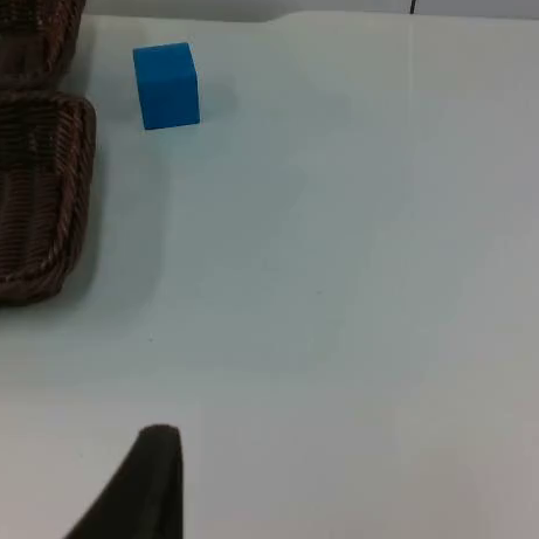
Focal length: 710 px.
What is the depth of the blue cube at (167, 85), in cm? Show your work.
Real size ≈ 6.8 cm
Edges: (162, 44), (172, 127)
Apparent size = √((172 - 162)² + (127 - 44)²) = 84 px
Depth = focal length · real size / apparent size = 710 · 6.8 / 84 = 57.5 cm
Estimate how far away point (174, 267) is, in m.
0.514
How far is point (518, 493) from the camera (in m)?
0.396
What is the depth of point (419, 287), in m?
0.494
